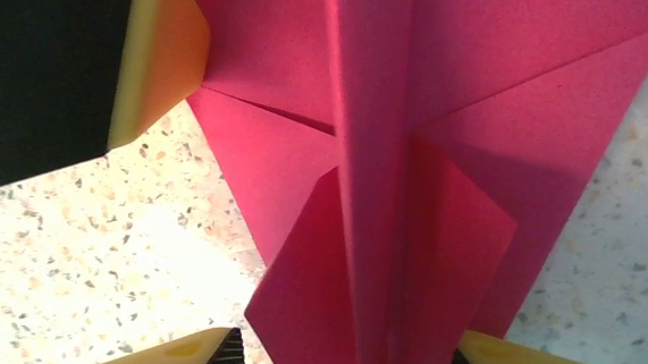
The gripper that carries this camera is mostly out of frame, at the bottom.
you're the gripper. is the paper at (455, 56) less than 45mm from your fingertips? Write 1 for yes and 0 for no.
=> 0
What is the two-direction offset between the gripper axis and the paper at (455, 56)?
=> right 26mm / up 55mm
